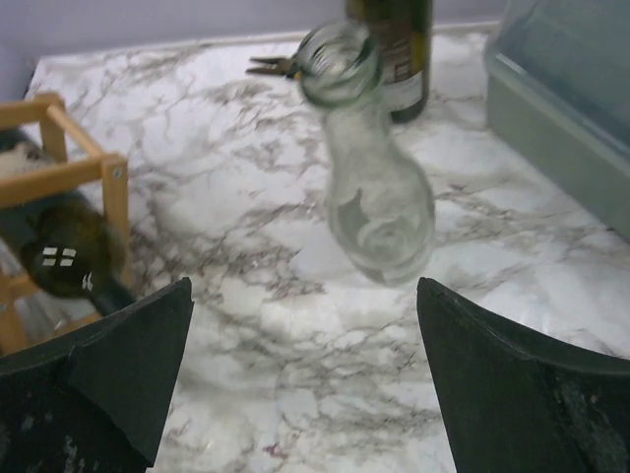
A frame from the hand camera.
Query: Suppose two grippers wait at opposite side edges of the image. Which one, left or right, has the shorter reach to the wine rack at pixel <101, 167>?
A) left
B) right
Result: A)
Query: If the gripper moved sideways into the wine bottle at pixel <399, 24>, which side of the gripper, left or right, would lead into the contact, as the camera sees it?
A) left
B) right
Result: B)
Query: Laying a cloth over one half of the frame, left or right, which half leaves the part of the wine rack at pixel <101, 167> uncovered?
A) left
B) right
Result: B)
